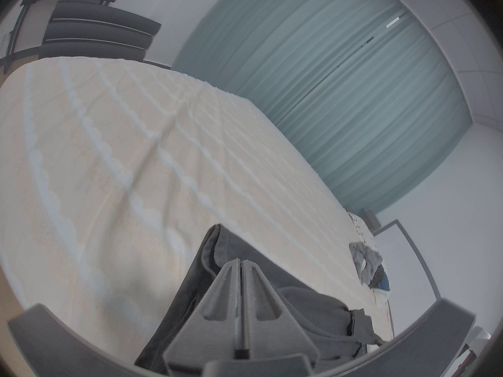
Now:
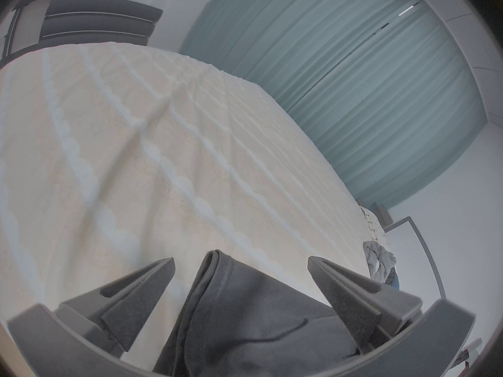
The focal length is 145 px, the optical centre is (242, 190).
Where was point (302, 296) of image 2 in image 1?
[284, 272]
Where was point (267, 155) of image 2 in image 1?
[255, 163]
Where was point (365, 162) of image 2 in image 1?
[351, 170]
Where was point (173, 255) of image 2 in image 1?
[184, 228]
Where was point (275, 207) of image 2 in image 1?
[261, 204]
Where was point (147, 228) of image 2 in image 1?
[166, 209]
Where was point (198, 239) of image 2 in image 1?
[201, 220]
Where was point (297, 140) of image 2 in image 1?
[284, 151]
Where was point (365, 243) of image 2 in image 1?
[351, 244]
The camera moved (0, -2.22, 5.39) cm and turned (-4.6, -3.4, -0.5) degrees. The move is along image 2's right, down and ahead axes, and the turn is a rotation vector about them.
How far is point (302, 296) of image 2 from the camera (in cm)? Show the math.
Match in image 1: (284, 272)
Lens distortion: too large to triangulate
Estimated depth ≈ 14.2 cm
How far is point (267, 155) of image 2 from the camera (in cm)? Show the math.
Match in image 1: (255, 163)
Lens distortion: small
With the camera's turn undone = (255, 163) rotated by (4.6, 3.4, 0.5) degrees = (264, 151)
Parallax in y = 151 - 155 = -4 px, too small to triangulate
Estimated depth ≈ 31.5 cm
